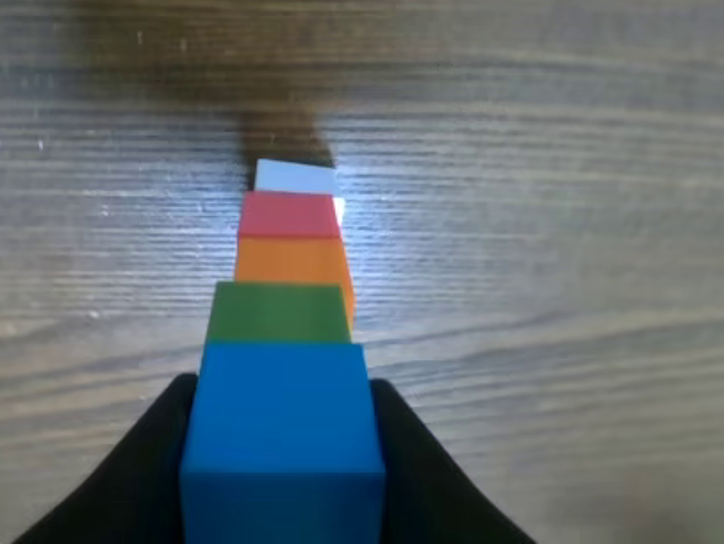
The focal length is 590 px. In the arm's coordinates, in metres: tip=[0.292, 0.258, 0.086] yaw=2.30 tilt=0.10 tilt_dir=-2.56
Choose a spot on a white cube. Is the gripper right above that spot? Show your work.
White cube: pixel (295, 179)
Spot straight below the gripper: (280, 408)
Offset right in the picture ≈ 0.004 m
Offset up in the picture ≈ 0.010 m
Picture right, in the arm's axes = (cos(yaw), sin(yaw)) = (cos(2.30), sin(2.30)) = (-0.666, 0.746)
Picture up, in the arm's axes = (-sin(yaw), cos(yaw)) = (-0.746, -0.666)
Move = offset right * picture right + offset up * picture up = 0.004 * (-0.666, 0.746) + 0.010 * (-0.746, -0.666) = (-0.010, -0.004) m
New position = tip + move = (0.292, 0.258) + (-0.010, -0.004) = (0.282, 0.254) m
Distance to move = sqrt((-0.010)^2 + (-0.004)^2) = 0.011 m
Lined up (within 0.02 m)? 0.011 < 0.02, so yes
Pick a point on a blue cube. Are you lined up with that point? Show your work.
Blue cube: pixel (282, 420)
Spot straight below the gripper: (280, 408)
Offset right in the picture ≈ 0.000 m
Offset up in the picture ≈ 0.009 m (measured in the arm's xy plane; from this camera angle, the point appears below the landing spot)
Picture right, in the arm's axes = (cos(yaw), sin(yaw)) = (cos(2.30), sin(2.30)) = (-0.666, 0.746)
Picture up, in the arm's axes = (-sin(yaw), cos(yaw)) = (-0.746, -0.666)
Move = offset right * picture right + offset up * picture up = 0.000 * (-0.666, 0.746) + 0.009 * (-0.746, -0.666) = (-0.007, -0.006) m
New position = tip + move = (0.292, 0.258) + (-0.007, -0.006) = (0.285, 0.252) m
Distance to move = sqrt((-0.007)^2 + (-0.006)^2) = 0.009 m
Lined up (within 0.02 m)? 0.009 < 0.02, so yes
